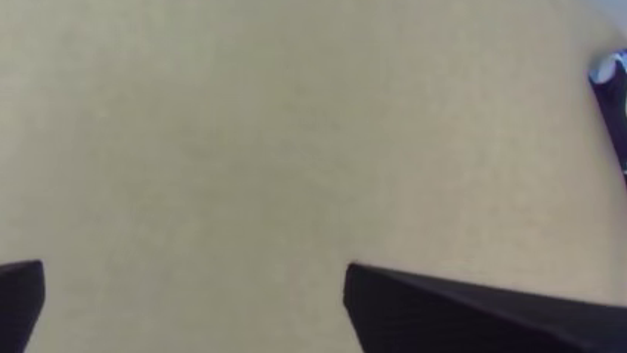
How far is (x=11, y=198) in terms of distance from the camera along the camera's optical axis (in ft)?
0.72

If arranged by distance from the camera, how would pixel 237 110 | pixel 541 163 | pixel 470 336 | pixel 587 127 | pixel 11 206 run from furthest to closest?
1. pixel 587 127
2. pixel 541 163
3. pixel 237 110
4. pixel 11 206
5. pixel 470 336

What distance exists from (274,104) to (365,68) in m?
0.09

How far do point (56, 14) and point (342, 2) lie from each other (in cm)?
20.8

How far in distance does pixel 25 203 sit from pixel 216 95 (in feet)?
0.42

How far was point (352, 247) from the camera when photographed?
0.33 meters

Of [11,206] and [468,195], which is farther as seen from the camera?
[468,195]

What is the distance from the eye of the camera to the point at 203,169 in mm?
281

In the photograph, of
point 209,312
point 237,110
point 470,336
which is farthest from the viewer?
point 237,110

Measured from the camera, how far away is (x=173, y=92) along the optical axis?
0.915ft

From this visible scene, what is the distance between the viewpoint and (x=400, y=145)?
37.1cm

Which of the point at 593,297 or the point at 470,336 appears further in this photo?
the point at 593,297

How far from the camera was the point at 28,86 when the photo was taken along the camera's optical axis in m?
0.23

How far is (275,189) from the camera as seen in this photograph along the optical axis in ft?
1.00

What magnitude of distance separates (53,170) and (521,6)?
516mm

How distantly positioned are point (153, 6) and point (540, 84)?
1.375 ft

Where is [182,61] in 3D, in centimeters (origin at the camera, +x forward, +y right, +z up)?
(28.5, -7.5, 6.8)

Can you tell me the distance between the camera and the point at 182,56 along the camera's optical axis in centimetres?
28.6

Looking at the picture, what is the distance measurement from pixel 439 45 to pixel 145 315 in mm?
322

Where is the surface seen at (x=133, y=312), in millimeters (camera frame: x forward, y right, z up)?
(245, -90, -72)

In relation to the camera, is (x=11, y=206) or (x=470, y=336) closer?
(x=470, y=336)

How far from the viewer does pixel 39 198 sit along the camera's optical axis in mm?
227

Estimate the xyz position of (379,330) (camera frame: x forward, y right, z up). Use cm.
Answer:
(9.3, 1.3, -2.9)
